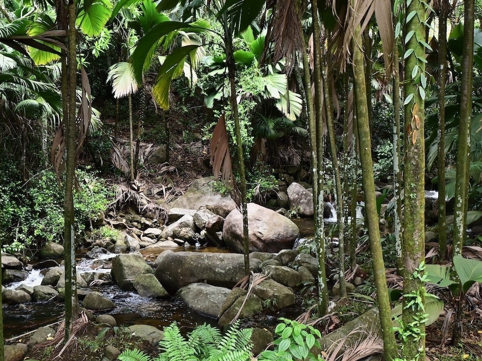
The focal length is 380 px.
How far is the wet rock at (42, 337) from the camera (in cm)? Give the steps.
Edges: (29, 338), (55, 331)
True span ≈ 33.0 cm
Span in the image = √((55 − 29)² + (338 − 331)²) = 27 px
Depth = focal length × true span / span in the image = 380 × 33.0 / 27 = 464.4 cm
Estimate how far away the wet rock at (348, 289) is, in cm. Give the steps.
Edges: (332, 292), (354, 286)
True span ≈ 31.6 cm
Span in the image = √((354 − 332)² + (292 − 286)²) = 23 px
Depth = focal length × true span / span in the image = 380 × 31.6 / 23 = 522.1 cm
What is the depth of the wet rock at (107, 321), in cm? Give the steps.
Edges: (96, 317), (116, 323)
True span ≈ 29.2 cm
Span in the image = √((116 − 96)² + (323 − 317)²) = 21 px
Depth = focal length × true span / span in the image = 380 × 29.2 / 21 = 528.4 cm
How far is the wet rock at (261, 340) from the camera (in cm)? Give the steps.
Edges: (256, 328), (256, 355)
True span ≈ 29.2 cm
Span in the image = 355 − 328 = 27 px
Depth = focal length × true span / span in the image = 380 × 29.2 / 27 = 411.0 cm
